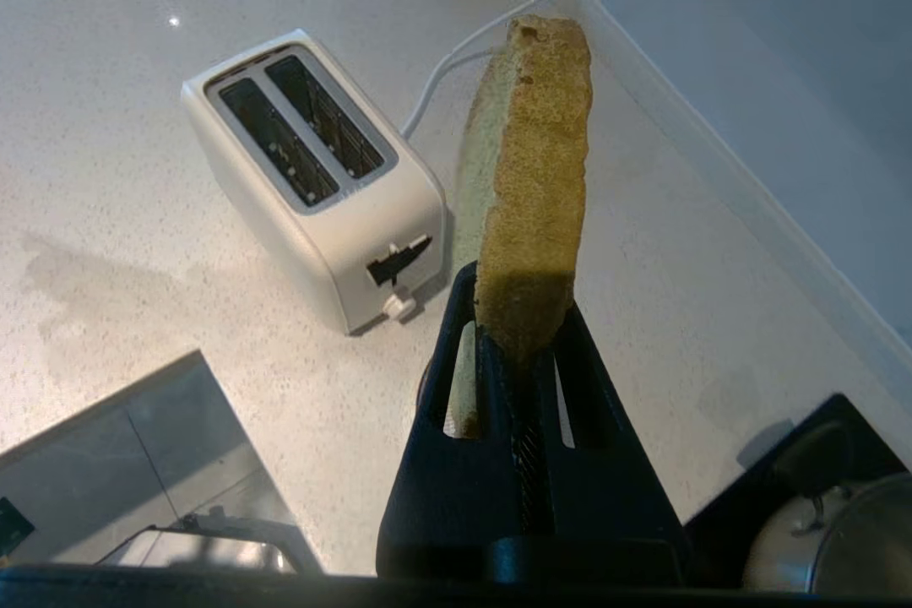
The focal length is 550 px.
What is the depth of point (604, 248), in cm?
61.5
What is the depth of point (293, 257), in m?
0.422
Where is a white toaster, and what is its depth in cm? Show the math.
Location: (330, 187)
Edges: (231, 59), (411, 291)
Size in the image = sqrt((411 - 231)^2 + (291 - 59)^2) = 294 px
True size ≈ 24.3 cm
Distance = focal length * true size / size in the image = 550 * 24.3 / 294 = 45.5 cm
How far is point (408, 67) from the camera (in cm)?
66.9
